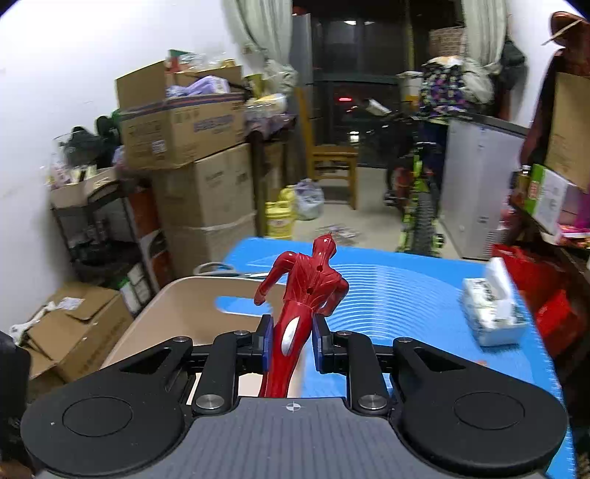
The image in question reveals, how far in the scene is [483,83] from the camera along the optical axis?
1.209m

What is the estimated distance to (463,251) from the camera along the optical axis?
140.5cm

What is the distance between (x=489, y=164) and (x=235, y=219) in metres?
1.302

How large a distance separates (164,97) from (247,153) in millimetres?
538

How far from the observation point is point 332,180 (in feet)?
8.744

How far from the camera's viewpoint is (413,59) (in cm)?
217.3

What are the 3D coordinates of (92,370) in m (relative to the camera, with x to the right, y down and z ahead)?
(-0.701, 0.388, 0.716)

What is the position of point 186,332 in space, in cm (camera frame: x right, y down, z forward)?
(-16.6, 11.3, 39.5)

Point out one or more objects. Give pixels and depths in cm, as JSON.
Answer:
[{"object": "tissue box", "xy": [492, 316], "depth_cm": 35.8}, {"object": "basket", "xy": [184, 313], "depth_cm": 38.3}, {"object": "mat", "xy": [405, 294], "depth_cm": 50.0}]

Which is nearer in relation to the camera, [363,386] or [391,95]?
[363,386]

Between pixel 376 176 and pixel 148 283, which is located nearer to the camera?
pixel 148 283

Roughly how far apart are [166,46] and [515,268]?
2.244 meters

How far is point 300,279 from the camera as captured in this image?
0.160 metres

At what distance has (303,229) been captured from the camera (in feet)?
5.775

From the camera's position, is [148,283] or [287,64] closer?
[148,283]

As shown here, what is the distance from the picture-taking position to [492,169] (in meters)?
1.096

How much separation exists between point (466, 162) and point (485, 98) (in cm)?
56.4

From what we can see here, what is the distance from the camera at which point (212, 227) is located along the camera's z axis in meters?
1.044
